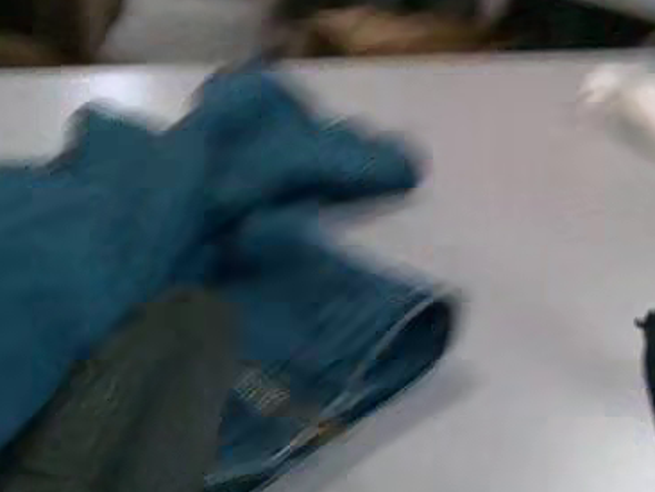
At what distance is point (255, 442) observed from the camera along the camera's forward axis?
23.9cm

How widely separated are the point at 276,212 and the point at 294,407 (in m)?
0.145

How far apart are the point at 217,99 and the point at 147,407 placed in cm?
35.3

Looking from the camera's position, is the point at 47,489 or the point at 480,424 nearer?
the point at 47,489

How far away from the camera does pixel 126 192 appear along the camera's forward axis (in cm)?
32.5

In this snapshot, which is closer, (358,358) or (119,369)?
(119,369)

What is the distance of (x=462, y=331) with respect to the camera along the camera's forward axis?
303 millimetres

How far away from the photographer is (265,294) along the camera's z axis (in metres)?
0.307

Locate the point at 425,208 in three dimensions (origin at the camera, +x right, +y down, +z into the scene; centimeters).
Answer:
(5.5, -2.1, 41.4)

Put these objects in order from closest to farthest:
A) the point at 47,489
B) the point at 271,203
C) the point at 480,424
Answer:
the point at 47,489 < the point at 480,424 < the point at 271,203

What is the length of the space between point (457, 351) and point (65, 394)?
236 millimetres

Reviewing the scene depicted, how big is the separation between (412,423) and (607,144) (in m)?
0.380

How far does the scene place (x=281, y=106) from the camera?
1.455ft

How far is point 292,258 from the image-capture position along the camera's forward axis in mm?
321

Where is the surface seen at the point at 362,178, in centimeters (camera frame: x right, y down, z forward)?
(2.0, -3.8, 41.4)

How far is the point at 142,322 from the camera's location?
8.3 cm

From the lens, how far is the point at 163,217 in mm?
314

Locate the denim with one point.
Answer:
[17,292]
